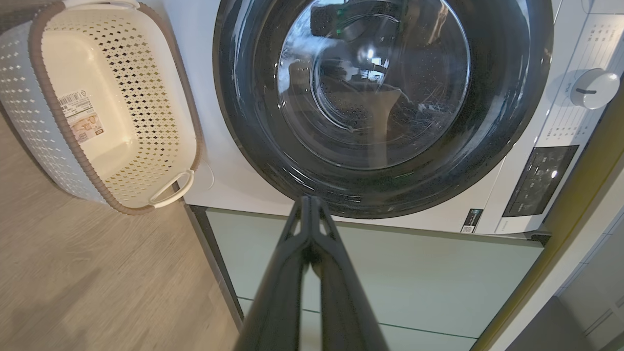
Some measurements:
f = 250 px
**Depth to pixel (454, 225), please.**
50.0 cm

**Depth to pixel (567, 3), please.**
29.3 cm

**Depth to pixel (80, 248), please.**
43.3 cm

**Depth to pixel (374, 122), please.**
44.0 cm

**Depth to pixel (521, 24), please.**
29.0 cm

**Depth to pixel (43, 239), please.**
37.5 cm

